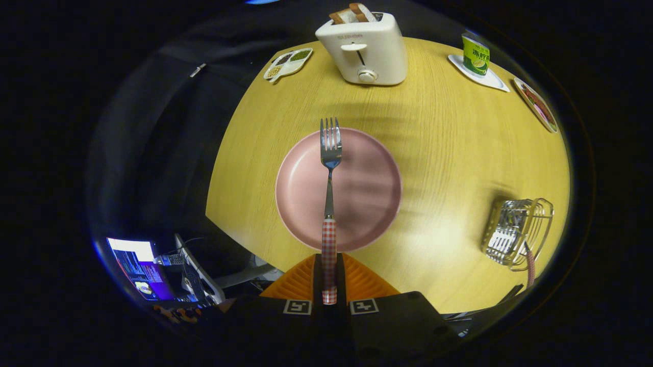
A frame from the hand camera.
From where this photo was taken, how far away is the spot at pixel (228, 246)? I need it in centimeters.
95.2

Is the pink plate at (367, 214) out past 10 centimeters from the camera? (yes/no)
Yes.

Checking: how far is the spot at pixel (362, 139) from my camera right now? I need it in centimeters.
25.7

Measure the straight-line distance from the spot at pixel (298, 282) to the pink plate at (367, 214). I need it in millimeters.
183

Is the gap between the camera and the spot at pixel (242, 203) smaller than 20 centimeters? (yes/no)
No.

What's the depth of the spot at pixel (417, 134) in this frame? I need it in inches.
9.4

